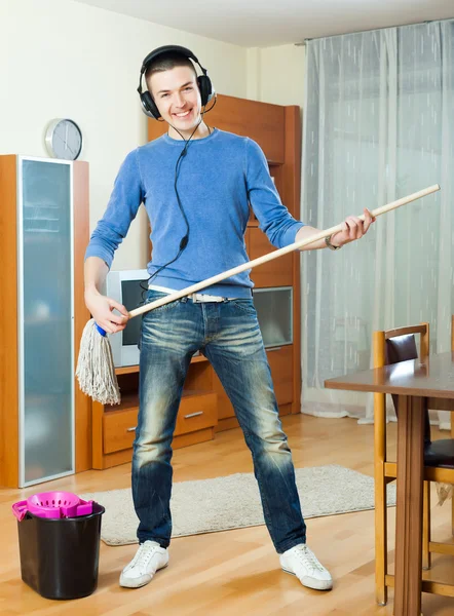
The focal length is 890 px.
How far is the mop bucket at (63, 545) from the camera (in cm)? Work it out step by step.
Edge pixels: (58, 491), (58, 600)
Real span: about 31.4 cm
Span in pixels = 600 - 491 = 109 px
Depth = focal length * real span / span in pixels = 890 * 31.4 / 109 = 256.4 cm
